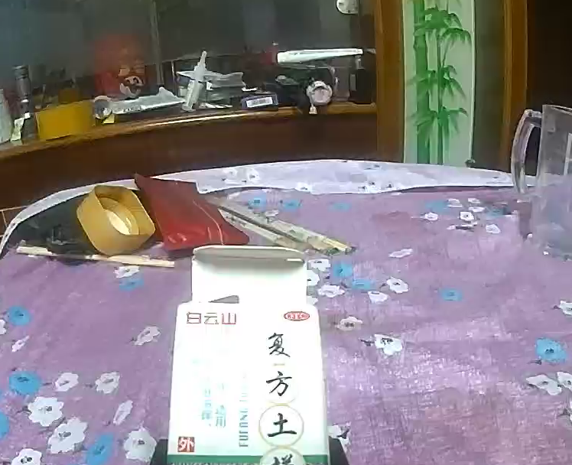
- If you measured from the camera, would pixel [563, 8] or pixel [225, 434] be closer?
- pixel [225, 434]
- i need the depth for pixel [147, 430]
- 22.4 cm
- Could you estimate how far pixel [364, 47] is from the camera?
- 85.4 cm
